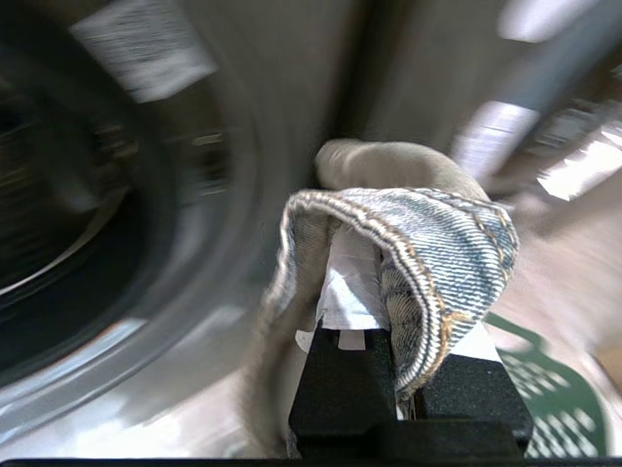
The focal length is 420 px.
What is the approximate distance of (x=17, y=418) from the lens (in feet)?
1.609

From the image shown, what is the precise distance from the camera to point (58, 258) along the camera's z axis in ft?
1.636

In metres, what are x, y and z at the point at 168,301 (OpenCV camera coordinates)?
(-0.163, 0.079, 0.499)

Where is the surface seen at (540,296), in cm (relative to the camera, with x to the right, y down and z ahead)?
(63.6, 17.4, 110.3)

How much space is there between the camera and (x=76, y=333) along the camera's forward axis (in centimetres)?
48.2

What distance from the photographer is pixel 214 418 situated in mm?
798

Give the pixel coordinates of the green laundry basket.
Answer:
[555,395]

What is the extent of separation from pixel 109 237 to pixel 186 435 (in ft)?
1.531

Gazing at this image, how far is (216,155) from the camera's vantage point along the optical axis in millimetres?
364

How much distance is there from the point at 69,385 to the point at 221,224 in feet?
0.888

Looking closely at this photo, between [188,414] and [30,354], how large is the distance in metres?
0.391

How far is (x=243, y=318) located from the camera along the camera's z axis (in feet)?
2.026

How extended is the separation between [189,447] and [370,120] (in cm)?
67.9

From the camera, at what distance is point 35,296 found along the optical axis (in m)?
0.492

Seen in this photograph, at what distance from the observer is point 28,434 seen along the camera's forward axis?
507 mm
